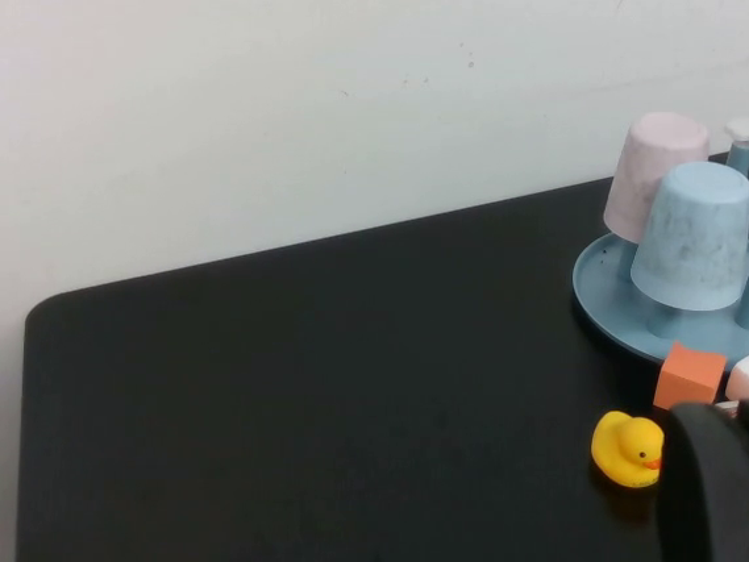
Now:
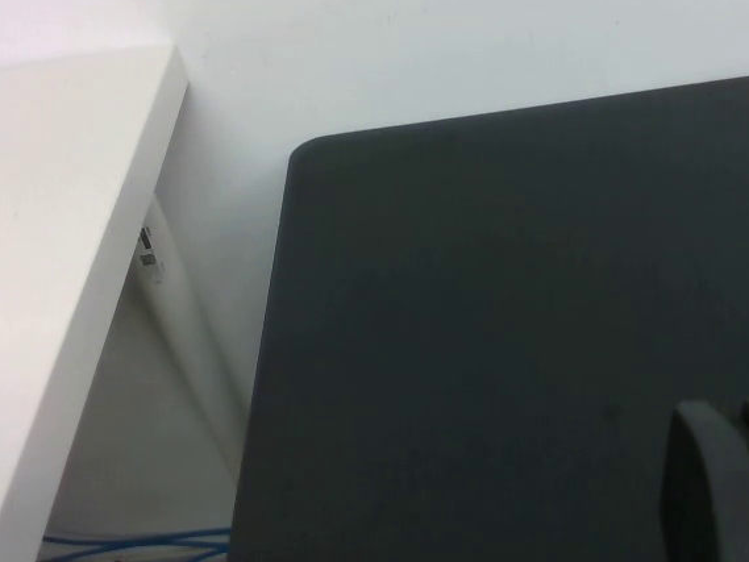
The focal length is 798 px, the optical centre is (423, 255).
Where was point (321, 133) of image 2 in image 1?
[57, 291]
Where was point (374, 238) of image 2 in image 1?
[130, 407]
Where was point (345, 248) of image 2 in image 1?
[99, 422]
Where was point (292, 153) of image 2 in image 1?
[28, 315]
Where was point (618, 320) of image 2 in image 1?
[377, 466]
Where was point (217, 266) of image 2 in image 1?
out of view
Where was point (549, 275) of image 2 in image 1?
[311, 427]
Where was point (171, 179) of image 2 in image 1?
out of view
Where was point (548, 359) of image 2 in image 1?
[318, 518]
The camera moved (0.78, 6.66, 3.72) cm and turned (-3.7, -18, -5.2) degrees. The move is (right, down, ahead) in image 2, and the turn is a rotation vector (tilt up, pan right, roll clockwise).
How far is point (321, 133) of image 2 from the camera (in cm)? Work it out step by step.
Match in image 1: (57, 291)
Lens distortion: small
With the camera's turn undone = (57, 291) rotated by (3.7, 18, 5.2) degrees = (331, 219)
Parallax in y = 219 - 133 = 86 px
Pixels from centre = 219 - 255 = -36 px
Depth = (focal length * move down - pixels from centre * move ahead) / parallax = (798 * 6.66 - (-36) * 3.72) / 86 = (5314.68 - (-133.92)) / 86 = 5448.6 / 86 = 63.4 cm
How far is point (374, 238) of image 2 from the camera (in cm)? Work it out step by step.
Match in image 1: (130, 407)
Lens distortion: small
With the camera's turn undone = (130, 407) rotated by (3.7, 18, 5.2) degrees = (385, 332)
Parallax in y = 332 - 238 = 94 px
Pixels from centre = 332 - 255 = 77 px
Depth = (focal length * move down - pixels from centre * move ahead) / parallax = (798 * 6.66 - 77 * 3.72) / 94 = (5314.68 - 286.44) / 94 = 5028.24 / 94 = 53.5 cm
